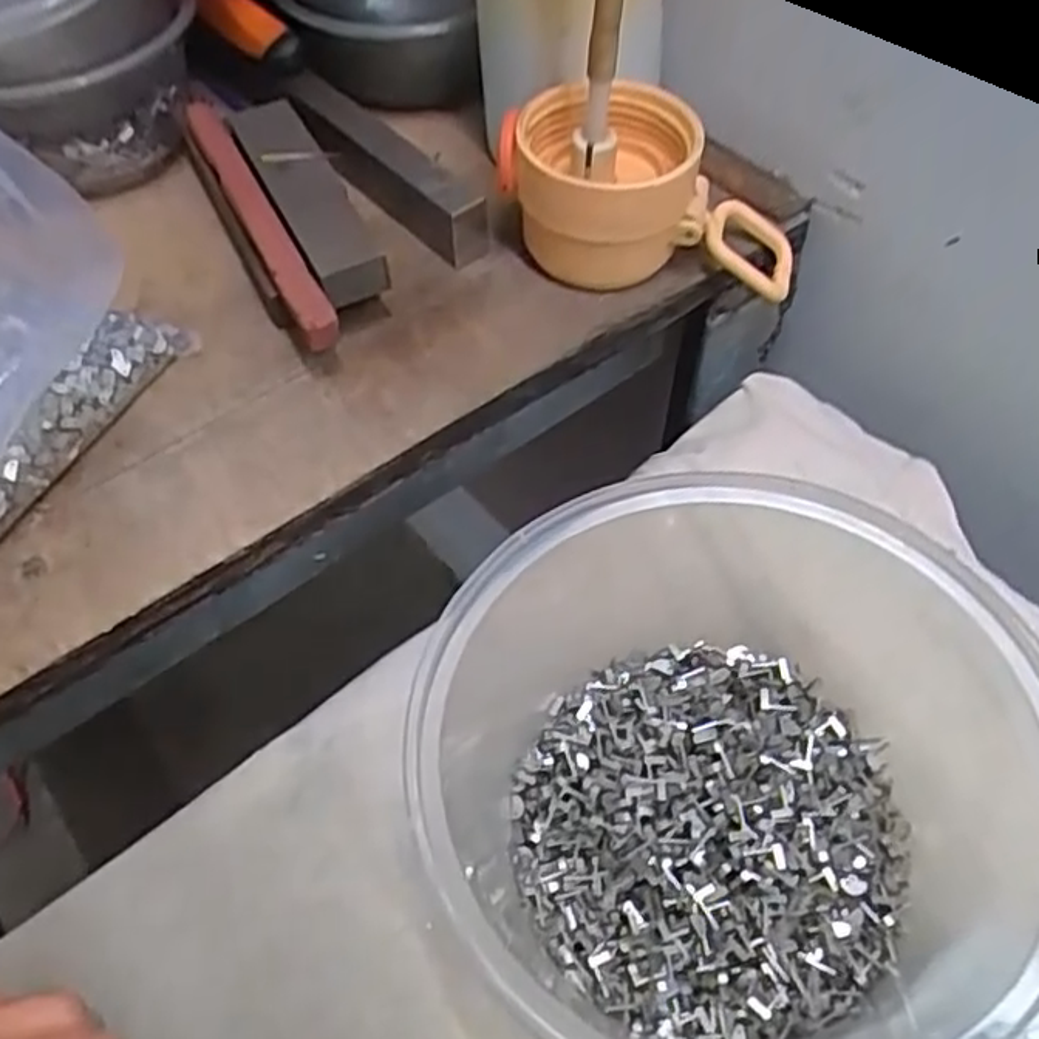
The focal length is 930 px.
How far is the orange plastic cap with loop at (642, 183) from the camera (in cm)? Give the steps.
Endpoints: (523, 242), (789, 242)
Actual size: about 9.5 cm
Apparent size = 789 - 523 = 266 px
Depth = focal length * actual size / apparent size = 930 * 9.5 / 266 = 33.2 cm
